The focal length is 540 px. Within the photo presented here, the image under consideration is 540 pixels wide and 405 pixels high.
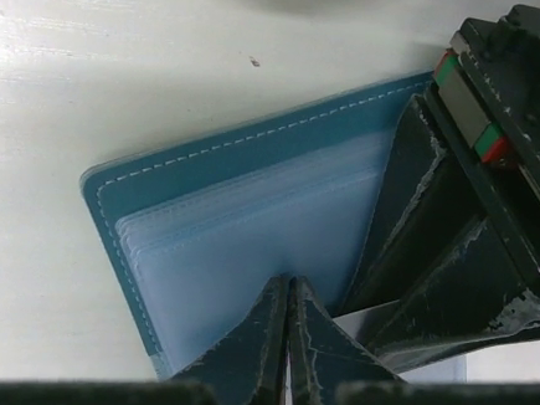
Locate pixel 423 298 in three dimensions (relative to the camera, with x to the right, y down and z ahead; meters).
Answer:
(0.036, 0.023, 0.124)

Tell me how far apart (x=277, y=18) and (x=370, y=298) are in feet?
0.260

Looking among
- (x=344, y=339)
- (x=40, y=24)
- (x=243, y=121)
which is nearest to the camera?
(x=344, y=339)

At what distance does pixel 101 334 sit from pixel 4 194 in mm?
47

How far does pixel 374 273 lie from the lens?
5.78 inches

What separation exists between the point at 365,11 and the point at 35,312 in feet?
0.382

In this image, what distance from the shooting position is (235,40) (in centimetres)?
13.3

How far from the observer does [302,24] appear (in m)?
0.137

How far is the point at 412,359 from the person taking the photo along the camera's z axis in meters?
0.147

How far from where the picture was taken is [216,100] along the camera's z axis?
0.136 m

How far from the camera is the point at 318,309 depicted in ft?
0.368

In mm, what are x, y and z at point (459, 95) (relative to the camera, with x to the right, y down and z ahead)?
(42, -24, 118)

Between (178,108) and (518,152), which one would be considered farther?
(178,108)

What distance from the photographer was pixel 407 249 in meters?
0.137

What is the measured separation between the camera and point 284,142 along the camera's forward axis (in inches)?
5.55

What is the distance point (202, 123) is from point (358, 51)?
0.046m

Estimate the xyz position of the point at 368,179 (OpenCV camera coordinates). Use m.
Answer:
(0.027, -0.006, 0.149)

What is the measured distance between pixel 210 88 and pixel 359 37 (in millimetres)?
42

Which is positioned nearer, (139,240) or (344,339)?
(344,339)

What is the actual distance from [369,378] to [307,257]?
7.2cm

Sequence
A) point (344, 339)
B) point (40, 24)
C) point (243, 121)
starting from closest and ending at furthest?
point (344, 339) → point (40, 24) → point (243, 121)

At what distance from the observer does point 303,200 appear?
0.144 meters
